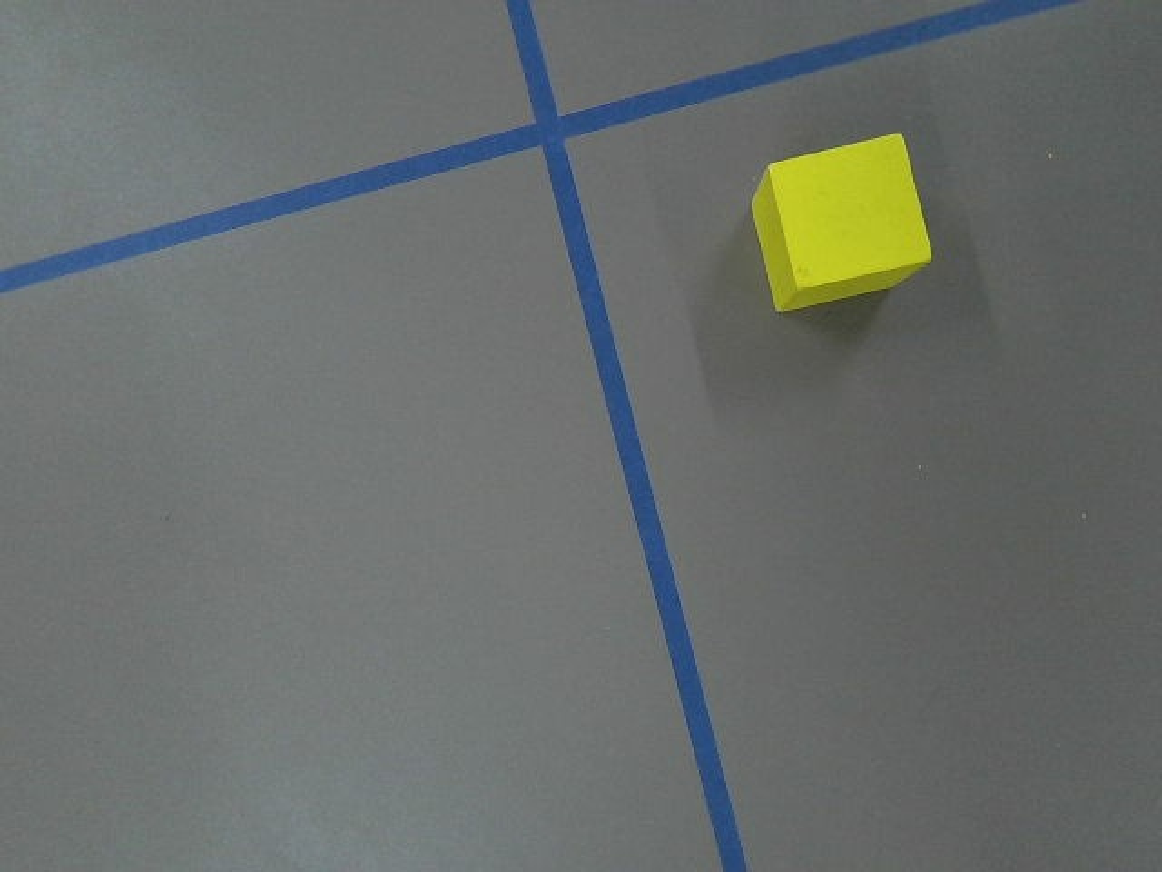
Q1. How wide does the yellow block at (837, 209) measure? Round it. Answer in a sentence.
A1. The breadth of the yellow block at (837, 209) is about 6 centimetres.

Q2. What's the camera's distance to the yellow block at (837, 209)? Round it. Answer in a sentence.
A2. Measured from the camera, the yellow block at (837, 209) is 31 centimetres away.

